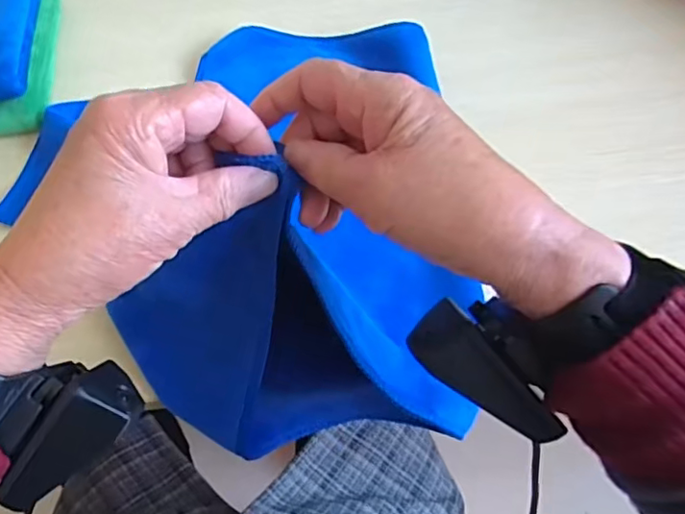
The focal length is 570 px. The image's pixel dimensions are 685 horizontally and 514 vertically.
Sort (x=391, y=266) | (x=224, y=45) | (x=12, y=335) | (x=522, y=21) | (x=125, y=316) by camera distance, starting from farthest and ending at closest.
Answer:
(x=522, y=21), (x=224, y=45), (x=391, y=266), (x=125, y=316), (x=12, y=335)

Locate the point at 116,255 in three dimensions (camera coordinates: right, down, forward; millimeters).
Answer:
(-84, -1, 202)

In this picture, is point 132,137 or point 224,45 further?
point 224,45

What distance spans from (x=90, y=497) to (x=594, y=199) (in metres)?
0.515

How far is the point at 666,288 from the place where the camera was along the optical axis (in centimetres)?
20.9

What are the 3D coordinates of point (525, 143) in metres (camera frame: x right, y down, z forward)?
(0.146, -0.093, 0.490)

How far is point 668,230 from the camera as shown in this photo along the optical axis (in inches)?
18.03

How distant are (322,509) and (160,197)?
0.347 meters

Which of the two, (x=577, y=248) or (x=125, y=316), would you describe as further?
(x=125, y=316)

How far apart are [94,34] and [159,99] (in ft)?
1.181

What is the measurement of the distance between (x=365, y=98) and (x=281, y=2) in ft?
1.159

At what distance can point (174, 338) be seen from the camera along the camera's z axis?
34.3cm

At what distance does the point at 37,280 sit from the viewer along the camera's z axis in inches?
7.57

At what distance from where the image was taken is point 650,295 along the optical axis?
0.208 meters

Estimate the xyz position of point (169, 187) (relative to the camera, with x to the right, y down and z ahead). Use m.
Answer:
(-0.069, -0.027, 0.219)

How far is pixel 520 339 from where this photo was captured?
241 mm

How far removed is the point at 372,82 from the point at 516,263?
3.47 inches

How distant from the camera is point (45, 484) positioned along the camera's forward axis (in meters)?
0.227

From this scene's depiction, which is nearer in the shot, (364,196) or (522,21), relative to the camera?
(364,196)

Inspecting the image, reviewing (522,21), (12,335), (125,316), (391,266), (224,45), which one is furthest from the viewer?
(522,21)

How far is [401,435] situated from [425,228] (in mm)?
411

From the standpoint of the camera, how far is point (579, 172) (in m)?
0.482

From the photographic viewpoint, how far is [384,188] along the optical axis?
0.711 feet
